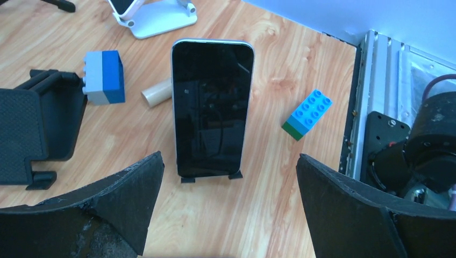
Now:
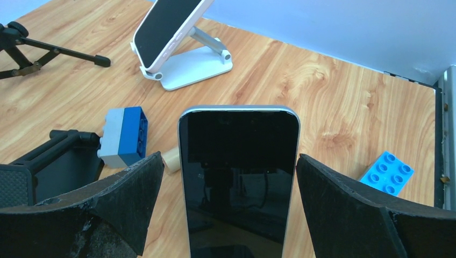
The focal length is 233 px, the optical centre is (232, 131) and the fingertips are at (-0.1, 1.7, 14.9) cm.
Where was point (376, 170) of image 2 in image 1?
[307, 101]
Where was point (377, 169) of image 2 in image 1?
[308, 100]
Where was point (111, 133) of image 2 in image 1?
[93, 72]
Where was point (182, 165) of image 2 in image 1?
[173, 90]
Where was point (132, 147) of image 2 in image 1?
[115, 84]
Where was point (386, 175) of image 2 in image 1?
[314, 105]
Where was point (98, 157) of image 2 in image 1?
[83, 94]
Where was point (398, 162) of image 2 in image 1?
[323, 96]
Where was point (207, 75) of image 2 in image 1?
[174, 26]
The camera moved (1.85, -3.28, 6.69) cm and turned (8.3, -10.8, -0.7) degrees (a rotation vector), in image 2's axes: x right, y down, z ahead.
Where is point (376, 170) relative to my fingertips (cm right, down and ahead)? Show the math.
Same point in image 1: (307, 101)
Lens distortion: small
Corrected for the turn = (307, 101) rotated by (-8.3, 10.8, 0.7) degrees = (359, 135)
Shift in y = 135 - 170 = -35 px
Pixels from centre = 135 - 131 = 4 px
Depth = (focal length × move down - pixels from centre × move ahead) / shift = (233 × (-3.28) - 4 × 6.69) / (-35) = (-764.24 - 26.76) / (-35) = -791 / (-35) = 22.6 cm
Right of the camera = (x - centre x) × depth / focal length = (376 - 232) × 22.6 / 233 = 14.0 cm
Down from the camera = (y - centre y) × depth / focal length = (170 - 131) × 22.6 / 233 = 3.8 cm
From the fingertips = (right, down, depth) - fingertips = (14.0, 3.8, 22.6) - (-0.1, 1.7, 14.9) = (14.1, 2.1, 7.7) cm
Between the fingers? no
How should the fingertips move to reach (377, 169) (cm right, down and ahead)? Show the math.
Same point in image 1: (308, 100)
Lens distortion: small
Corrected for the turn = (308, 100) rotated by (-8.3, 10.8, 0.7) degrees = (360, 134)
Shift in y = 134 - 169 = -35 px
Pixels from centre = 134 - 131 = 3 px
Depth = (focal length × move down - pixels from centre × move ahead) / shift = (233 × (-3.28) - 3 × 6.69) / (-35) = (-764.24 - 20.07) / (-35) = -784.31 / (-35) = 22.4 cm
Right of the camera ≈ 14.1 cm
Down from the camera ≈ 3.7 cm
From the fingertips = (right, down, depth) - fingertips = (14.1, 3.7, 22.4) - (-0.1, 1.7, 14.9) = (14.2, 2.0, 7.5) cm
Between the fingers? no
